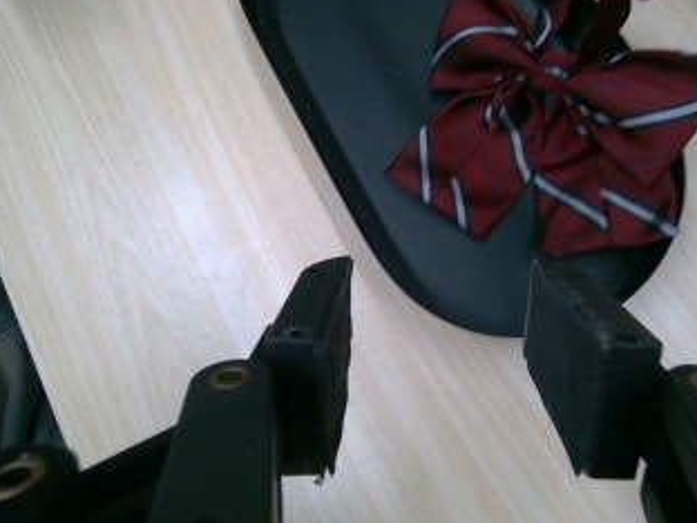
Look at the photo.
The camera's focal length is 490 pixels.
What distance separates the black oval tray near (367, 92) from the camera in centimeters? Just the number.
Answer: 27
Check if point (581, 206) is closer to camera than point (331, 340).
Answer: No.
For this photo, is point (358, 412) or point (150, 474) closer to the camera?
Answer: point (150, 474)
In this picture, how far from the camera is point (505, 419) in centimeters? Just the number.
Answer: 23
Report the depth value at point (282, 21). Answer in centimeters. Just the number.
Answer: 29
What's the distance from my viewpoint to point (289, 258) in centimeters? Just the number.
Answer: 27
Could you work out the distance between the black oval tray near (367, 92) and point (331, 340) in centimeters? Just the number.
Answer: 22
